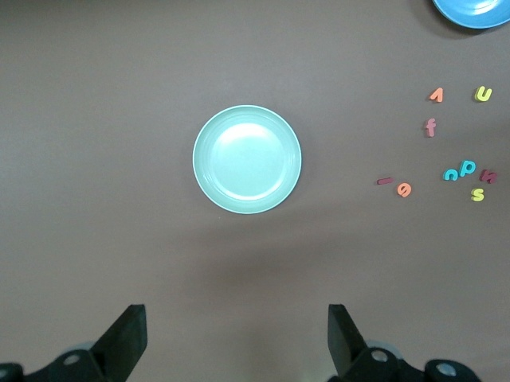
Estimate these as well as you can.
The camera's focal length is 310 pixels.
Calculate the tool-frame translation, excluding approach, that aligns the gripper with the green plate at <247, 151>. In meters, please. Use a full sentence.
The alignment correction needed for the green plate at <247, 151> in the end effector's frame is 0.009 meters to the left and 0.106 meters up.

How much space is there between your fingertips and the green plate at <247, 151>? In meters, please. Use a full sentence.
The green plate at <247, 151> sits 0.437 meters from the gripper's fingertips.

